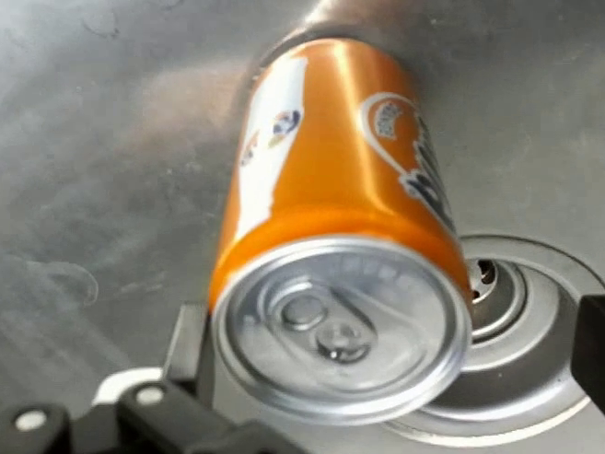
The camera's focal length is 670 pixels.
Guess how far the round drain seen at [524, 349] is from the lens.
308 mm.
At what distance from the camera does the spot at [263, 71] appear?
215 mm.
Compute the depth of the spot at [94, 438] in camera coordinates.
105 mm.
Quick one: depth of the spot at [272, 185]?
150 mm.
